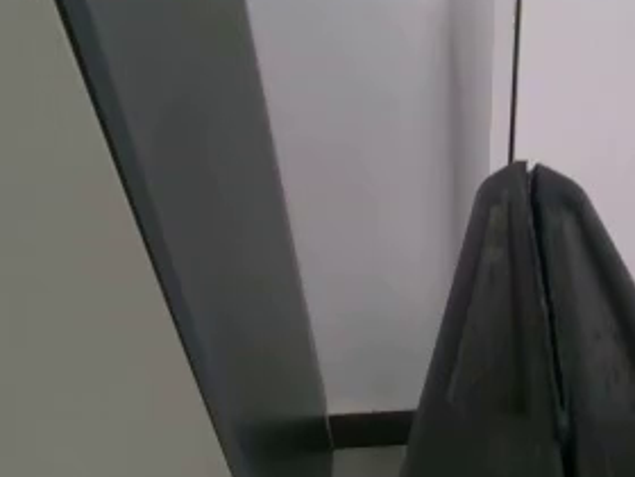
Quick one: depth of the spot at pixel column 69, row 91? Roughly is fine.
Depth: 32cm.
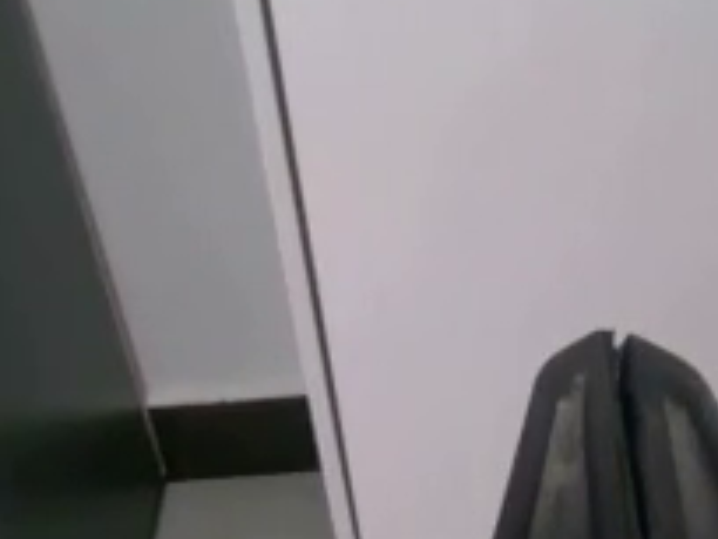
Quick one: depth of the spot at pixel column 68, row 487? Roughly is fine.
Depth: 68cm.
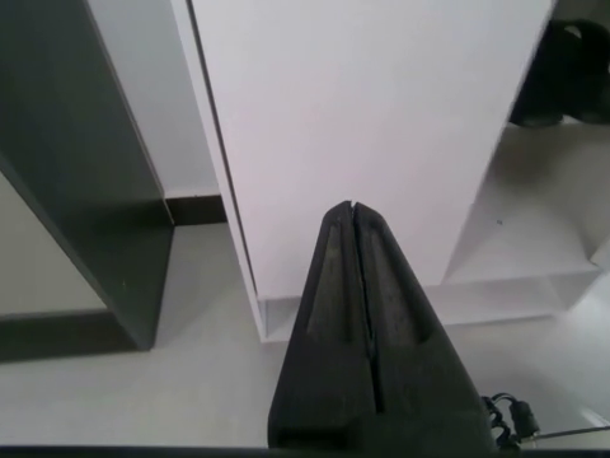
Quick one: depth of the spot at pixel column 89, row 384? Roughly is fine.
Depth: 59cm.
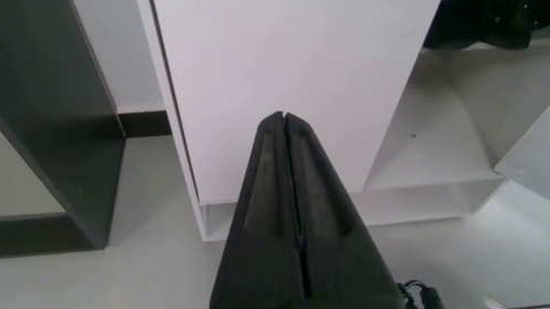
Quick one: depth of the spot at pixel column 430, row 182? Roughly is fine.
Depth: 56cm.
